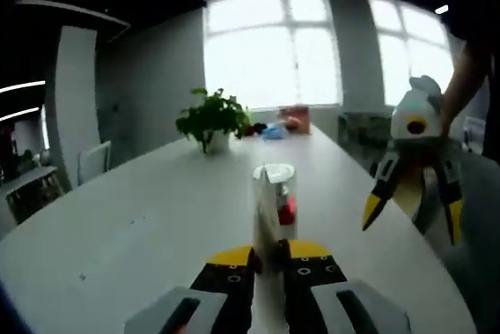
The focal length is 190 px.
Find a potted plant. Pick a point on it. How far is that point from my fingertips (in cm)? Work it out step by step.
Where the fingertips would meet: pixel (256, 226), depth ≈ 12.4 cm
Potted plant: pixel (219, 115), depth ≈ 86.5 cm
Forward = object depth − fingertip depth = 86.5 − 12.4 = 74.1 cm
Right of the fingertips ≈ -19.1 cm
Down from the fingertips ≈ -23.2 cm
Distance = √(forward² + right² + down²) = √(74.1² + (-19.1)² + (-23.2)²) = 80.0 cm
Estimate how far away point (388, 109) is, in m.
2.146
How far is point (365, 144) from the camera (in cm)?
207.9
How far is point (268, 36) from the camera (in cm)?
212.0
